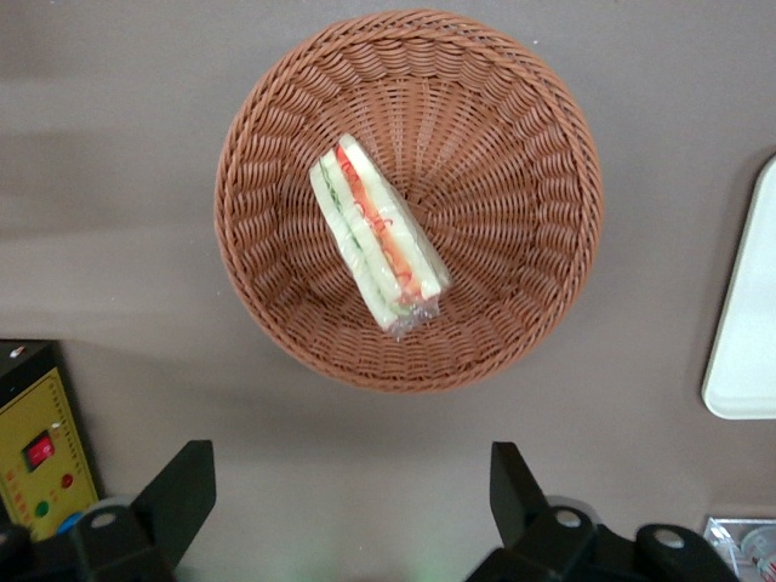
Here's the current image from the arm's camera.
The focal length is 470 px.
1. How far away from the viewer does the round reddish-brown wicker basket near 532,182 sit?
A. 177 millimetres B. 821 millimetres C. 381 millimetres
C.
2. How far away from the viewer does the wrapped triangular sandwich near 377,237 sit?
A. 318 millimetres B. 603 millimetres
A.
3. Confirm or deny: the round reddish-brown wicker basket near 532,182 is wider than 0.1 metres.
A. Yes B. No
A.
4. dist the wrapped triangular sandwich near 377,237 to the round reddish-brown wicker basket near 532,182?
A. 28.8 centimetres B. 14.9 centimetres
B.
